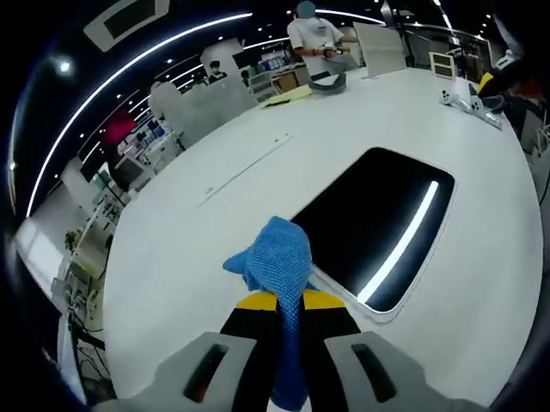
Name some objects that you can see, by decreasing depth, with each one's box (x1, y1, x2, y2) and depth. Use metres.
- yellow paper: [262, 85, 312, 107]; 0.806 m
- black tablet: [292, 148, 455, 312]; 0.183 m

